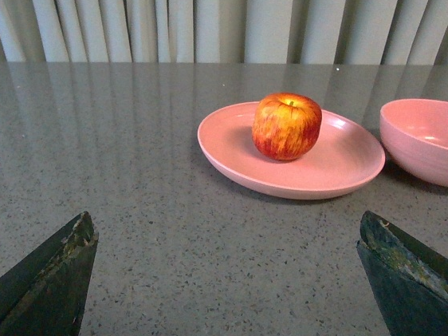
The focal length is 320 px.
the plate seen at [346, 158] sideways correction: 0.159 m to the right
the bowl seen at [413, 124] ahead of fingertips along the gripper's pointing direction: 0.261 m
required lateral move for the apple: right
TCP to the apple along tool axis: 0.199 m
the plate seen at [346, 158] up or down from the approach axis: down
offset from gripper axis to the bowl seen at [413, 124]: 0.254 m to the right, then 0.093 m down
